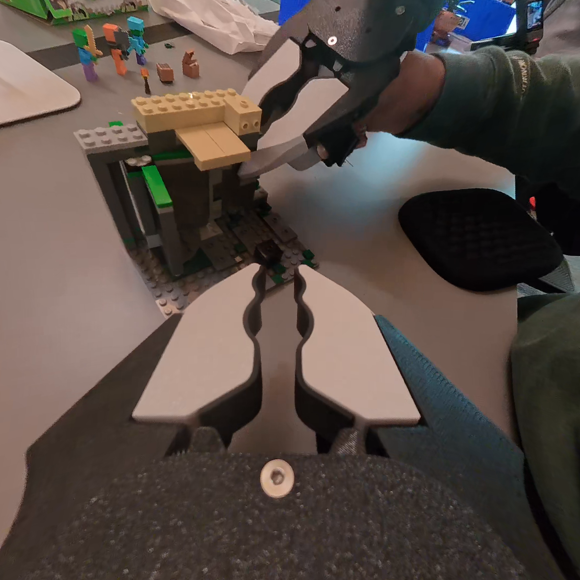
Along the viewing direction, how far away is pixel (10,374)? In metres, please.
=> Estimated at 0.148 m.
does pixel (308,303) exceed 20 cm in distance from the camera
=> Nope.
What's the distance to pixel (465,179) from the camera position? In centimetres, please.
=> 39.3 cm, roughly.
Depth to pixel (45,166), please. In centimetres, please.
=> The depth is 23.1 cm.
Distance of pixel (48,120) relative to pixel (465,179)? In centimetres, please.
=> 49.8 cm
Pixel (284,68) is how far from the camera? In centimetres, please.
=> I'd estimate 19.6 cm.
